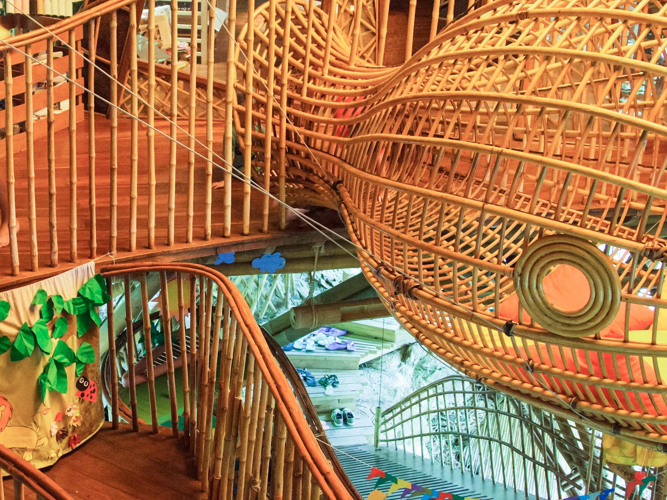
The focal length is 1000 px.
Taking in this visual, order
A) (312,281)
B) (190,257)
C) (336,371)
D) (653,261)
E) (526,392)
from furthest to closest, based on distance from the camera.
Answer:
(336,371), (312,281), (190,257), (526,392), (653,261)

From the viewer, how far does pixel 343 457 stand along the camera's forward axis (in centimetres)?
836

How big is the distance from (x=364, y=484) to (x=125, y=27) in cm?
374

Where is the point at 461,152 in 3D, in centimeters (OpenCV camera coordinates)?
(39, -30, 313)

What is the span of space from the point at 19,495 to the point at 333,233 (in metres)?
2.14

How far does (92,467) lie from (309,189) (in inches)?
57.5

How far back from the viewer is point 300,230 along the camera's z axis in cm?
446

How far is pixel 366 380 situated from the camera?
9906 mm

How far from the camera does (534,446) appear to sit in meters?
7.19

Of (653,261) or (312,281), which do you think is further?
(312,281)

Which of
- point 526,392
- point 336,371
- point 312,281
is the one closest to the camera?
point 526,392

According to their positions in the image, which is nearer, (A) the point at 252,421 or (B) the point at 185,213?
(A) the point at 252,421

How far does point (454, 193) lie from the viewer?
2891 mm

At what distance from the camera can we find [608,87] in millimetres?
3094

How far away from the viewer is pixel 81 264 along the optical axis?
3.85 meters

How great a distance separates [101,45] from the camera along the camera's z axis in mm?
6252

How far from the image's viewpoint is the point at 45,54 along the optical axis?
4.23m

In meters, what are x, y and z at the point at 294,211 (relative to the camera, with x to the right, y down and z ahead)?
(-0.17, -0.16, 4.17)

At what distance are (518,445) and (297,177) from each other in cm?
387

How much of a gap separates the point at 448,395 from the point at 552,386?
5.82 m

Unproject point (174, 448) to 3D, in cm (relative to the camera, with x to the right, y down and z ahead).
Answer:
(-64, 80, 401)

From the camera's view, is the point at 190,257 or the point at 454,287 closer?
the point at 454,287

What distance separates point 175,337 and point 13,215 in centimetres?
239
